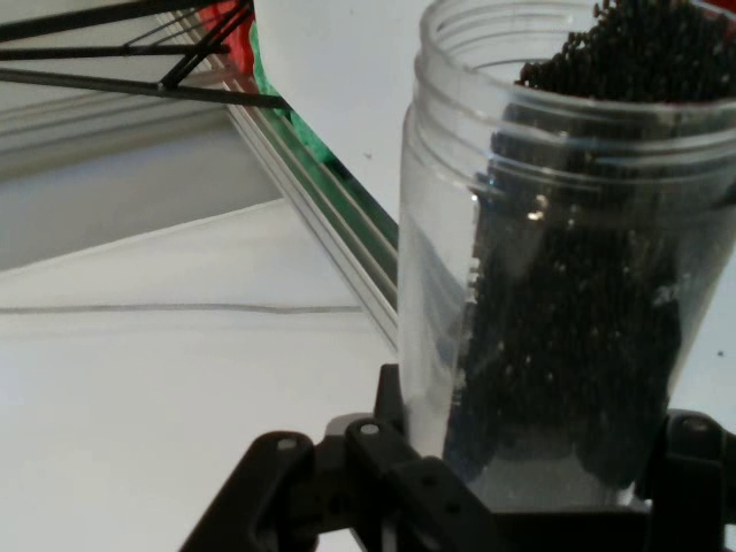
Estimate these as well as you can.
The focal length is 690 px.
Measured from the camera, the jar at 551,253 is 11.8 cm away.
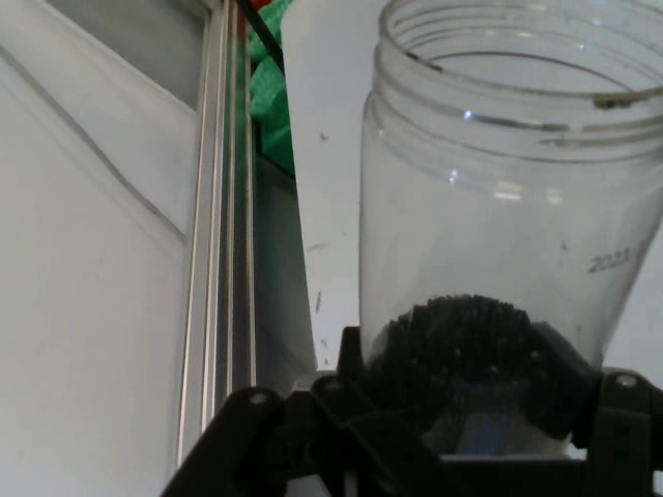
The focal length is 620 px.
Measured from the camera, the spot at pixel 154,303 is 64.7 cm away.
